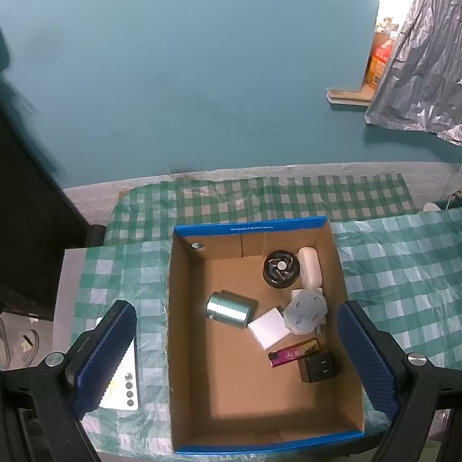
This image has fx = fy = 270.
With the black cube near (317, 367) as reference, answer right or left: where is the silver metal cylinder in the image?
left

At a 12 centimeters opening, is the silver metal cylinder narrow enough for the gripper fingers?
yes

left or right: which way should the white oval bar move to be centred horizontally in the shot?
left

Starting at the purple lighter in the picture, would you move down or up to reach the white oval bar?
up

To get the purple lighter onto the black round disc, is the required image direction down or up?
up

